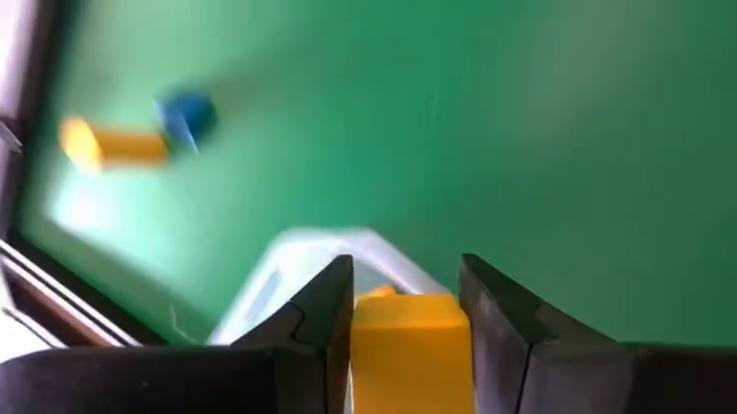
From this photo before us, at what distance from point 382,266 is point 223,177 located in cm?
14.3

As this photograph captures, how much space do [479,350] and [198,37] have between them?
0.998ft

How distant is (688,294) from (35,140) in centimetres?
52.7

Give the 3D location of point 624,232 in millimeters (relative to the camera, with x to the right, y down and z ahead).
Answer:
(150, 13, 219)

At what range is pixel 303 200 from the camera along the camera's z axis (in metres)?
0.275

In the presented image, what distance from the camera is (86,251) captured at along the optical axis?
1.125 ft

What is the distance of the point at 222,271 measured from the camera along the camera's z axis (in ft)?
0.991

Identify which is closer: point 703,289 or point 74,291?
point 703,289

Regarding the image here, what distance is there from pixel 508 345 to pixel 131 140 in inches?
11.66

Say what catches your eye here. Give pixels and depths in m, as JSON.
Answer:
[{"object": "yellow block", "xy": [410, 340], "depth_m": 0.086}]

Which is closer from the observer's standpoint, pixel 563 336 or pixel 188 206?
pixel 563 336

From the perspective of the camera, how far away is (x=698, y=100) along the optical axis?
20.2 centimetres

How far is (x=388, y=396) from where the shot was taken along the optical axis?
86 millimetres

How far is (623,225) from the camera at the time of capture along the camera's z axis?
218mm

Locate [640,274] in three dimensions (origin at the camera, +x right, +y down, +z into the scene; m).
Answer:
(0.160, 0.038, 0.219)

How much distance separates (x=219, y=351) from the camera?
0.035 m

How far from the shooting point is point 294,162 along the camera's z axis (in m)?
0.274

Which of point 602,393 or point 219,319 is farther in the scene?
point 219,319
